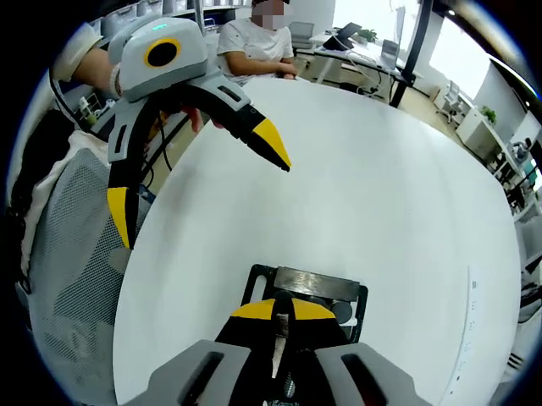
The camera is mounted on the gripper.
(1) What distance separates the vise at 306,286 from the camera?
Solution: 15 cm
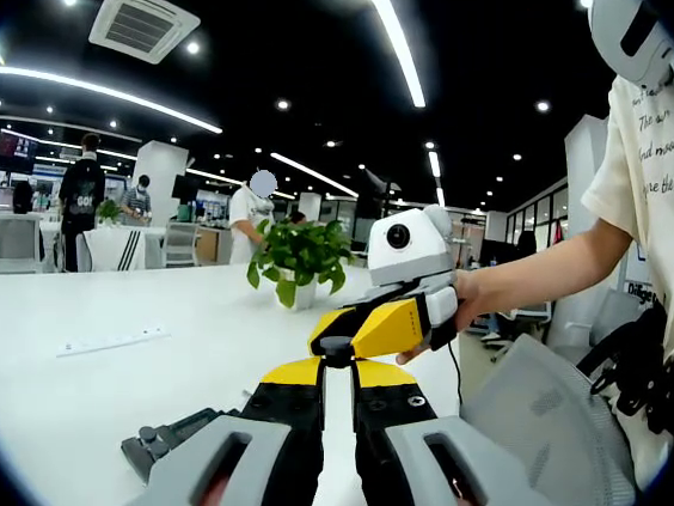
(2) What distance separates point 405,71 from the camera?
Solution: 210 cm
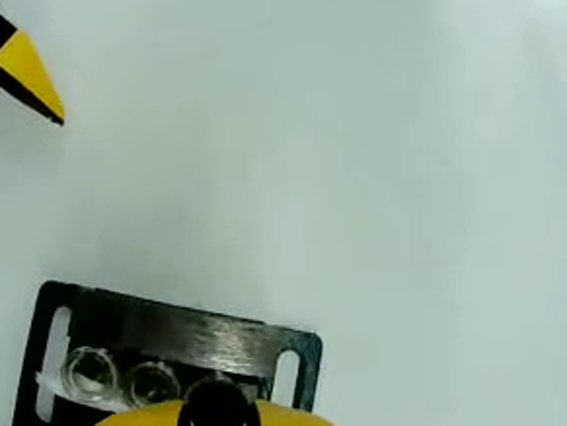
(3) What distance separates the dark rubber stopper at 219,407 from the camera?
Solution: 12 cm
